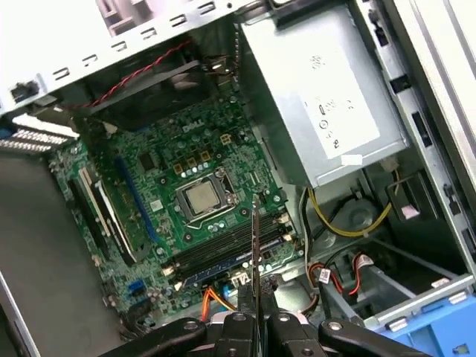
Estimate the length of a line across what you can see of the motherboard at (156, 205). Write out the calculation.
True size: about 24.3 cm
Endpoints: (82, 236), (266, 161)
Apparent size = sqrt((266 - 82)^2 + (236 - 161)^2) = 199 px
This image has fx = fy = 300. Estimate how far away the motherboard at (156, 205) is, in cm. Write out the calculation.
Depth = focal length * true size / apparent size = 300 * 24.3 / 199 = 36.6 cm
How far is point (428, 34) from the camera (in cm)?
19.6
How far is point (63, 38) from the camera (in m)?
0.37
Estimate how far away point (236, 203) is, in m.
0.36
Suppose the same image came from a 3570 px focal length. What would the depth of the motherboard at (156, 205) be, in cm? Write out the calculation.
Depth = focal length * true size / apparent size = 3570 * 24.3 / 199 = 435.9 cm
